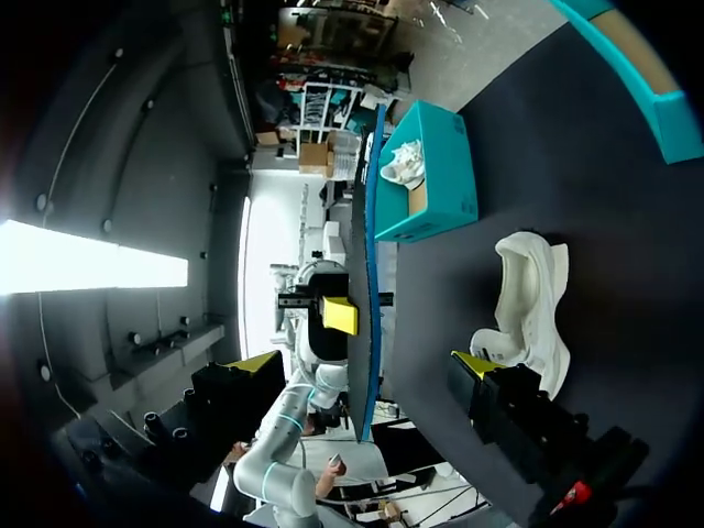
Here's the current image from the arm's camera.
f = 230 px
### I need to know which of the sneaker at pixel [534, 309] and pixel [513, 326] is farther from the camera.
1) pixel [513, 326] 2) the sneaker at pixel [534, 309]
1

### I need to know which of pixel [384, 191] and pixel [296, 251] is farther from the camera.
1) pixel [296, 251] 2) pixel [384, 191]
1

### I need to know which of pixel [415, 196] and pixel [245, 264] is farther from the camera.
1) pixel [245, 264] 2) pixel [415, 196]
1

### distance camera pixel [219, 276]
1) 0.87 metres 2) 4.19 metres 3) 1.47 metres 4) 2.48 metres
2

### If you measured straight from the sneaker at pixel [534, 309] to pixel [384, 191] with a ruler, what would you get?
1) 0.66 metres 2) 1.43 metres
1

